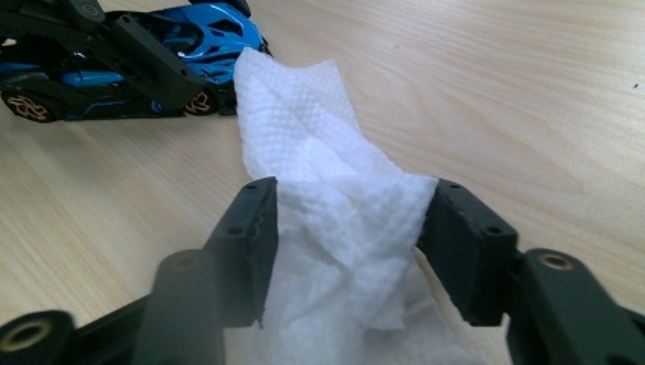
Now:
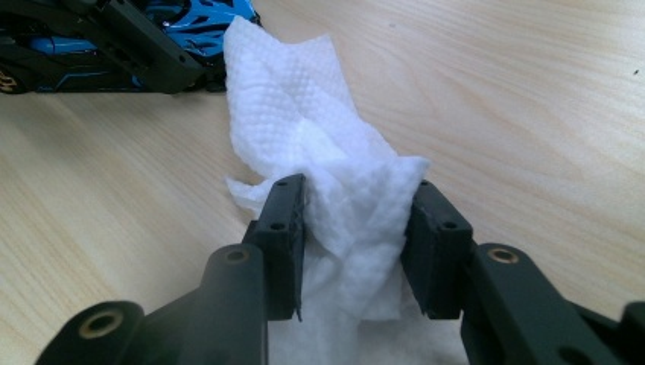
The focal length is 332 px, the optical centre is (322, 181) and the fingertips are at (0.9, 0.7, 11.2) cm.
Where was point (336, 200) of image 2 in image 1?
[344, 213]
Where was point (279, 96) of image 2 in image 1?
[285, 117]
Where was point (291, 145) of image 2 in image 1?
[299, 162]
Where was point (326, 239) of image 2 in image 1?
[335, 249]
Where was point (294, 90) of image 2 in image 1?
[301, 112]
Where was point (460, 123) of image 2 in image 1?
[463, 140]
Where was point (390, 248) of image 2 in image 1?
[399, 261]
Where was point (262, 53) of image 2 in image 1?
[270, 80]
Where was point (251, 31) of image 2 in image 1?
[260, 60]
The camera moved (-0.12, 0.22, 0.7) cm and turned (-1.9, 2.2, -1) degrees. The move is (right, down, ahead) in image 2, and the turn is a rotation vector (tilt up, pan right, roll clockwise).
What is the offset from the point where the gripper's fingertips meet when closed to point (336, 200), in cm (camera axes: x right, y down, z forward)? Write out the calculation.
Match in image 1: (344, 213)
Lens distortion: small
Corrected for the turn = (344, 213) rotated by (1.9, -2.2, 1) degrees = (331, 202)
Shift in x = 331 - 336 = -5 px, too small to triangulate
Estimated depth ≈ 8.9 cm
Right of the camera = (x - centre x) * depth / focal length = (336 - 322) * 8.9 / 332 = 0.4 cm
Down from the camera = (y - centre y) * depth / focal length = (200 - 181) * 8.9 / 332 = 0.5 cm
Offset = (right, down, depth) - fingertips = (0.4, 0.5, 8.9) - (0.9, 0.7, 11.2) = (-0.5, -0.2, -2.3) cm
Between the fingers? yes
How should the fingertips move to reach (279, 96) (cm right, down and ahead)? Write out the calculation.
Match in image 1: (285, 117)
Lens distortion: small
Corrected for the turn = (285, 117) rotated by (1.9, -2.2, 1) degrees = (273, 104)
Shift in y = 104 - 96 = 8 px, too small to triangulate
Estimated depth ≈ 11.9 cm
Right of the camera = (x - centre x) * depth / focal length = (279 - 322) * 11.9 / 332 = -1.5 cm
Down from the camera = (y - centre y) * depth / focal length = (96 - 181) * 11.9 / 332 = -3.0 cm
Offset = (right, down, depth) - fingertips = (-1.5, -3.0, 11.9) - (0.9, 0.7, 11.2) = (-2.4, -3.7, 0.7) cm
Between the fingers? no
